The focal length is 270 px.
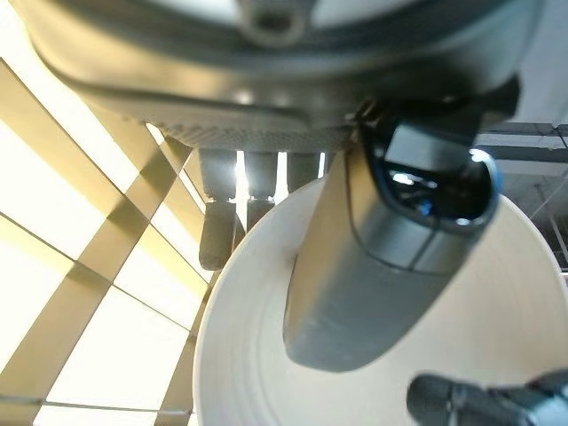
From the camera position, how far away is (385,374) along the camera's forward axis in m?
0.143

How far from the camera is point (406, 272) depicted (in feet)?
0.185

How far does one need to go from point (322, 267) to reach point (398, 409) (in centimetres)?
11.6

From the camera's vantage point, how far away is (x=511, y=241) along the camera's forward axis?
0.134 m

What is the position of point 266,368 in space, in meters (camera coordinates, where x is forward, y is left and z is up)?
(0.129, 0.015, -0.069)

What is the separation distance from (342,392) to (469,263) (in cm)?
9.4

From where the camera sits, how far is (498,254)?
0.138 m

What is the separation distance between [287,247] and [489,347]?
0.122m

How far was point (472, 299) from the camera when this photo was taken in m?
0.145

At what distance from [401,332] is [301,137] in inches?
2.38

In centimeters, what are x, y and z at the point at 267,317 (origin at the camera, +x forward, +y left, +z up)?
(12.2, 1.4, -4.2)

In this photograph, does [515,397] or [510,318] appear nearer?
[515,397]

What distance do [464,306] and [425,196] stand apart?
0.401ft

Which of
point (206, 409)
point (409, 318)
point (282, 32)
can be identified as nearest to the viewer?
point (282, 32)

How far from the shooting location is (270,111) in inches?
2.31

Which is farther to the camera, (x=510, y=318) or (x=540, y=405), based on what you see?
(x=510, y=318)

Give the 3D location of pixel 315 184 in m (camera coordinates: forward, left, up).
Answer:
(0.105, -0.007, 0.016)

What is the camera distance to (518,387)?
89mm

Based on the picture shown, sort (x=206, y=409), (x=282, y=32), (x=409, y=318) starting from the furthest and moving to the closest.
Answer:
(x=206, y=409), (x=409, y=318), (x=282, y=32)

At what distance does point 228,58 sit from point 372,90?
27 mm

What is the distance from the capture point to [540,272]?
0.134 m

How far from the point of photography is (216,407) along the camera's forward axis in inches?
4.43

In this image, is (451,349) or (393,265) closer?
(393,265)
